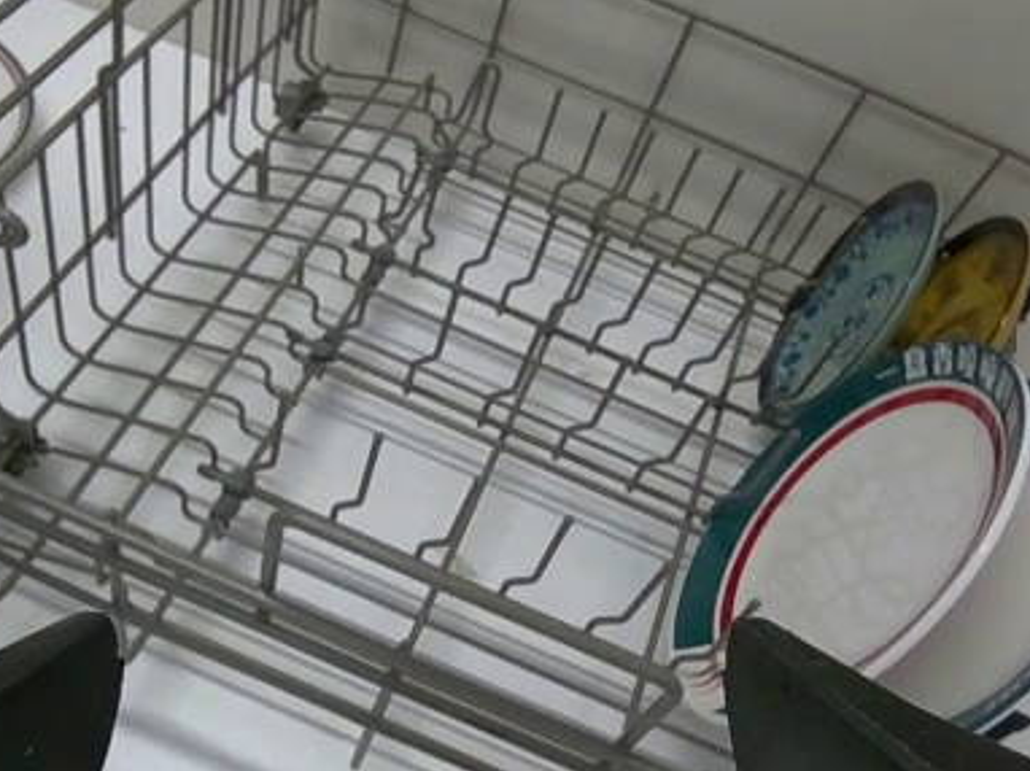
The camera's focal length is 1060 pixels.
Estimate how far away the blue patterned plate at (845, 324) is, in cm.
55.4
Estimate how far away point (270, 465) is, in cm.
52.9
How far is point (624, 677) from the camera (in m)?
0.533
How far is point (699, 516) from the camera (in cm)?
58.1
